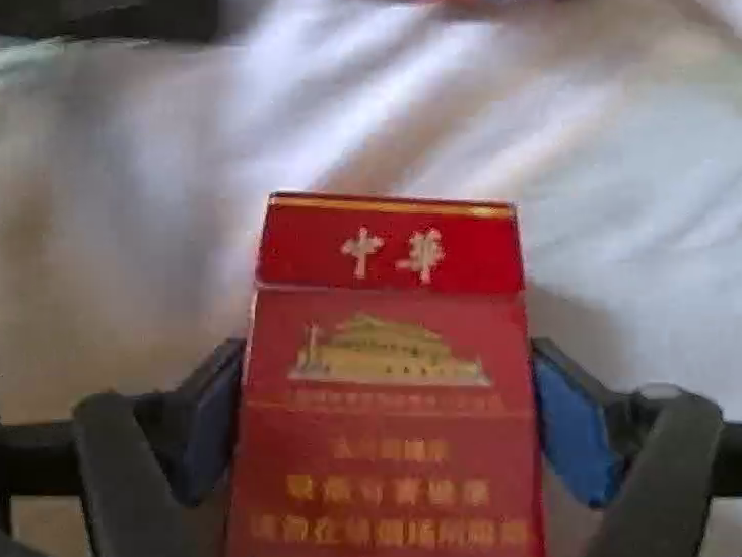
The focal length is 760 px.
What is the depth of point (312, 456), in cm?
10.7
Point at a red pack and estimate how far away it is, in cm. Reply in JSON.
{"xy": [390, 443], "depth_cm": 10.9}
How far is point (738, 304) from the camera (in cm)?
17.1
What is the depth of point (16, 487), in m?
0.077
